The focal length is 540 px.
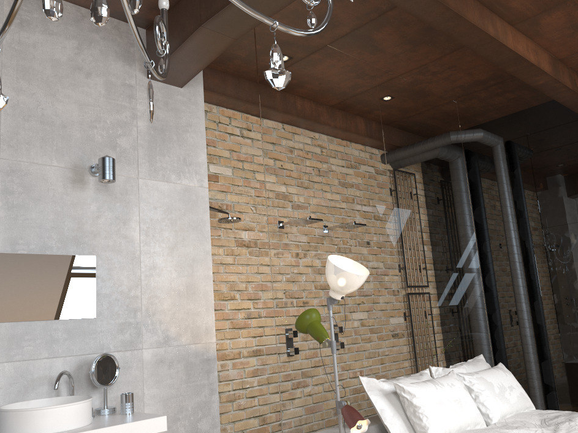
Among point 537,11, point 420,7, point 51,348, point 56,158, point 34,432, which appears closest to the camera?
point 34,432

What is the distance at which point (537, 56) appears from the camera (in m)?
4.59

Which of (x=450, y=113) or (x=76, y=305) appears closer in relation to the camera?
(x=76, y=305)

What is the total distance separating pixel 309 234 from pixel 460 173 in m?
2.42

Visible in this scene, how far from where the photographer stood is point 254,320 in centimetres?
468

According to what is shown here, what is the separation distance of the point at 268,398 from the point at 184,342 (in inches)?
50.9

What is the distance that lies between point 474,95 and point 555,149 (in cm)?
111

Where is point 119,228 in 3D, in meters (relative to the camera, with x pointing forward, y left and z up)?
(3.49, 1.09, -0.08)

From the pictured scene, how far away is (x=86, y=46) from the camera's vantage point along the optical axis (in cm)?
358

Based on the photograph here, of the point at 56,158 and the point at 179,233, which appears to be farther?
the point at 179,233

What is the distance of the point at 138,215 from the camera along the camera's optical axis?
3.61 metres

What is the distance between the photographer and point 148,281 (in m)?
3.56

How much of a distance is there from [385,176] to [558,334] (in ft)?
9.15

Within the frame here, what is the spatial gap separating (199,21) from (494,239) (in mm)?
4360

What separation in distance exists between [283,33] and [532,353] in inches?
162

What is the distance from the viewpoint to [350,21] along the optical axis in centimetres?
406

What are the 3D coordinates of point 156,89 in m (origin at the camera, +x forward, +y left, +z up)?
(3.90, 0.95, 0.91)

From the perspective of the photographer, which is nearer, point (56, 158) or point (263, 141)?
point (56, 158)

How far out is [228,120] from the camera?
4.90 metres

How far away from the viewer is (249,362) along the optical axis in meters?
4.55

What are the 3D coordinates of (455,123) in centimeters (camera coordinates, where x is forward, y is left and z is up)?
(567, -173, 97)

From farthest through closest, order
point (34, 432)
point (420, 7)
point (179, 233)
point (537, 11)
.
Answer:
point (537, 11)
point (179, 233)
point (420, 7)
point (34, 432)

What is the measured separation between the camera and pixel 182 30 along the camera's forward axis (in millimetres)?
3569
